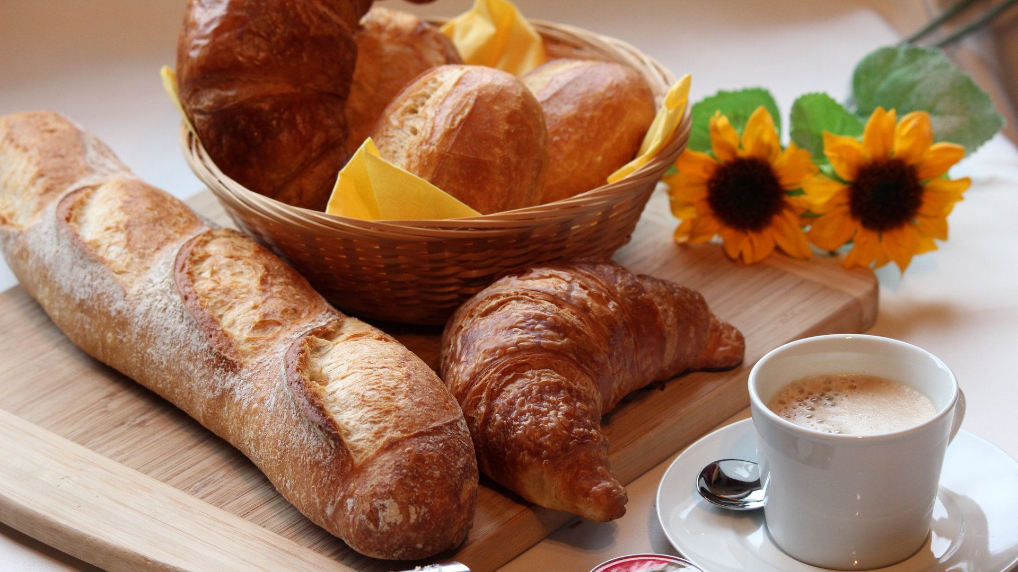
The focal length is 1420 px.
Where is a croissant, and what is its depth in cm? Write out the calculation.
Pixel: (571, 372)
Endpoints: (473, 443), (687, 288)
Size in pixels = sqrt((687 - 473)**2 + (443 - 288)**2) = 264 px
Real size ~ 11.3 cm
Distance = focal length * real size / size in pixels = 1420 * 11.3 / 264 = 60.8 cm
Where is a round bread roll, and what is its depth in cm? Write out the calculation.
Pixel: (470, 136)
Endpoints: (392, 102), (547, 169)
Size in pixels = sqrt((547 - 392)**2 + (169 - 102)**2) = 169 px
Real size ~ 8.0 cm
Distance = focal length * real size / size in pixels = 1420 * 8.0 / 169 = 67.2 cm
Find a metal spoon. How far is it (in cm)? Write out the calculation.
Pixel: (732, 484)
Endpoints: (696, 475), (765, 497)
Size in pixels = sqrt((765 - 696)**2 + (497 - 475)**2) = 72 px
Real size ~ 2.9 cm
Distance = focal length * real size / size in pixels = 1420 * 2.9 / 72 = 57.2 cm
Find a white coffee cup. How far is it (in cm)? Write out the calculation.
Pixel: (851, 468)
Endpoints: (841, 568), (863, 336)
Size in pixels = sqrt((863 - 841)**2 + (568 - 336)**2) = 233 px
Real size ~ 8.7 cm
Distance = focal length * real size / size in pixels = 1420 * 8.7 / 233 = 53.0 cm
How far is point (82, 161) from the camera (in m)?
0.761
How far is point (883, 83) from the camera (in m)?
0.849
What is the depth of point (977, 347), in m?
0.705
